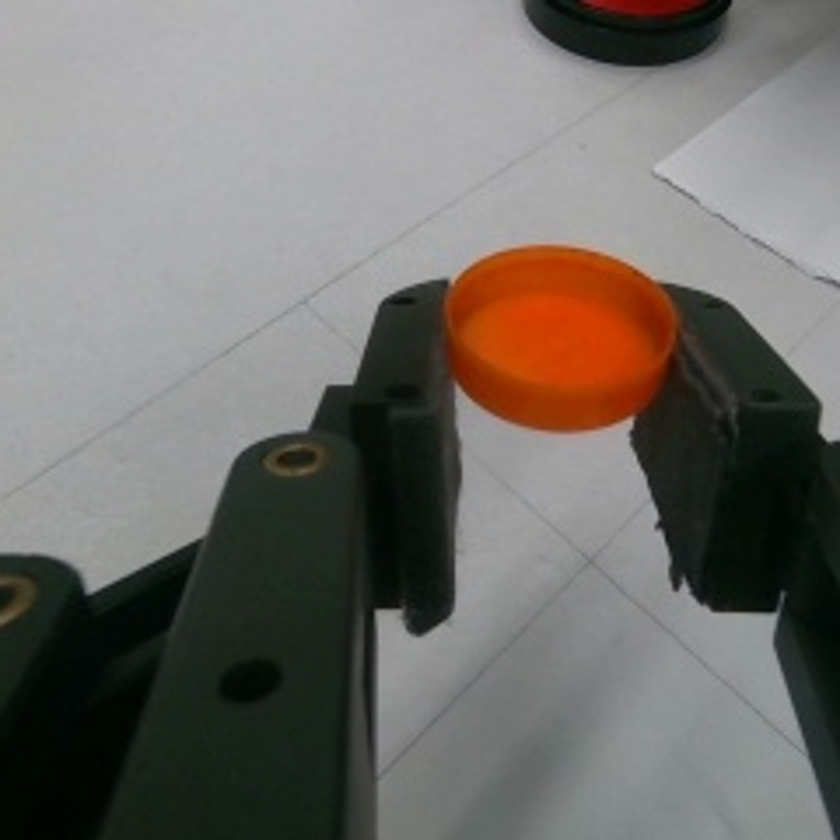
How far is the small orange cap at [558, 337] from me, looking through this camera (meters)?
0.11 meters.
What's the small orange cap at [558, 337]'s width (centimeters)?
3 centimeters.
